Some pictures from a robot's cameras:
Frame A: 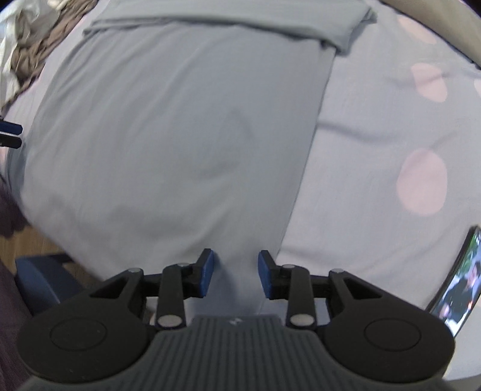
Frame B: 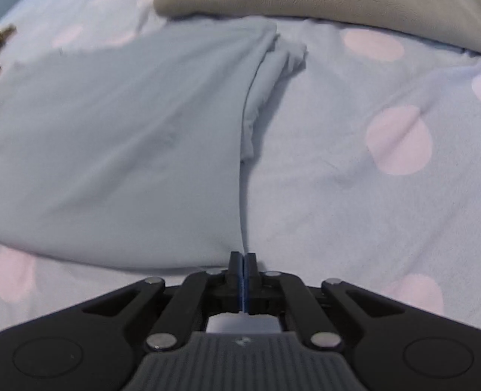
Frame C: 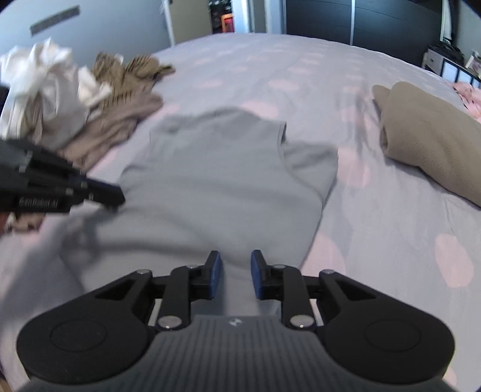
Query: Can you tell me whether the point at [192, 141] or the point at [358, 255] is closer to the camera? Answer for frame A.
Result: the point at [358, 255]
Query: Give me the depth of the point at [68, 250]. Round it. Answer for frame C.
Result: 19 cm
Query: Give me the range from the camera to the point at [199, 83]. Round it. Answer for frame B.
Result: 23 cm
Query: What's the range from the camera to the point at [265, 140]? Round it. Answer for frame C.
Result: 26 cm
